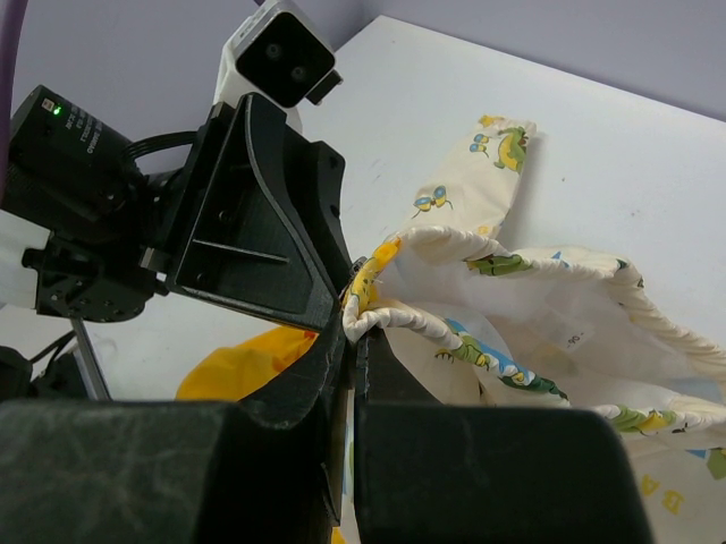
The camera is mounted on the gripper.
1. Please tell me the depth of the point at (x=530, y=246) as seen from the camera. Measure in mm.
~456 mm
2. I need to know: is the point at (x=228, y=362) nearer the camera than the point at (x=234, y=202) is?
no
3. Depth of the point at (x=179, y=398) from the viewer? Measure in mm.
~436 mm
